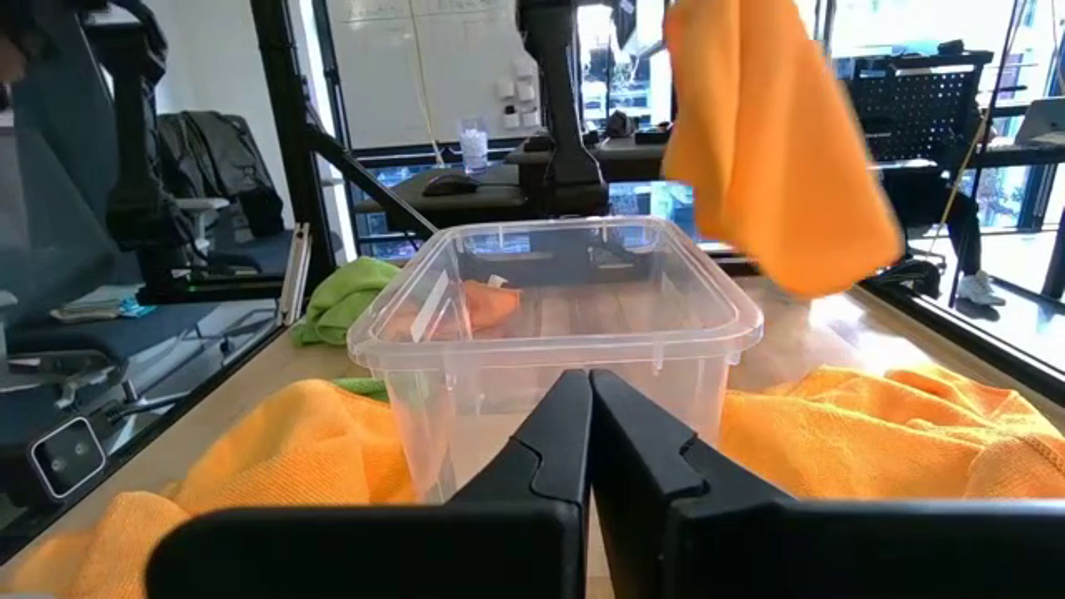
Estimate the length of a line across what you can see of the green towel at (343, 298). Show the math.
True span ≈ 11.8 cm
Endpoints: (310, 343), (372, 260)
Apparent span = √((372 - 310)² + (343 - 260)²) = 104 px
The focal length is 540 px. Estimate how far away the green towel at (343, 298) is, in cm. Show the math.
Depth = focal length · true span / apparent span = 540 · 11.8 / 104 = 61.3 cm
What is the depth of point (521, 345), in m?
0.22
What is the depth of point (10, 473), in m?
0.35
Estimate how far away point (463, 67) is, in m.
3.23
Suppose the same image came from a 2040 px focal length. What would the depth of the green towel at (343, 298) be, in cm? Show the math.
Depth = focal length · true span / apparent span = 2040 · 11.8 / 104 = 231.5 cm
